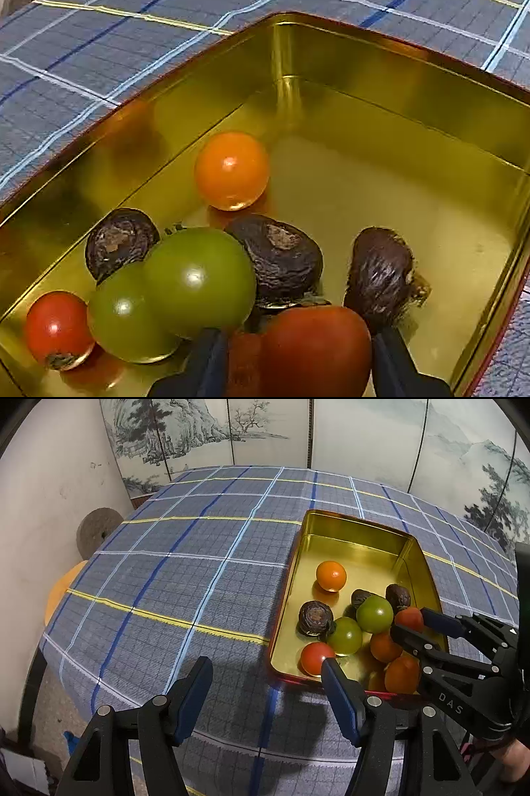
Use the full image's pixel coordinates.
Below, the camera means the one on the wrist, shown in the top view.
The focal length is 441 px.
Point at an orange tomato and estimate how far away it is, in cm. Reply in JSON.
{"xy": [231, 169], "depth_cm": 18.5}
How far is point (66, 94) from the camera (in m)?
0.288
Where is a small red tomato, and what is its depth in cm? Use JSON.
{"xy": [58, 329], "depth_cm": 14.3}
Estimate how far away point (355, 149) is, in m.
0.227
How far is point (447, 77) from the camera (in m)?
0.205
